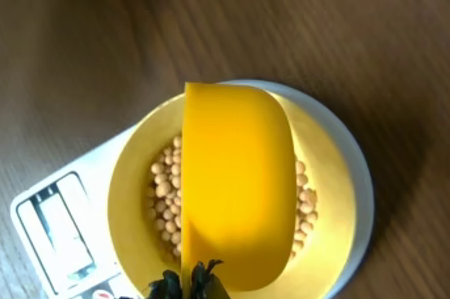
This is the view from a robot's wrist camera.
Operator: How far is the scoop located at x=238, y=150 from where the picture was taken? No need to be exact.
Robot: 4 in
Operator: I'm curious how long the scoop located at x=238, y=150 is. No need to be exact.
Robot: 2 in
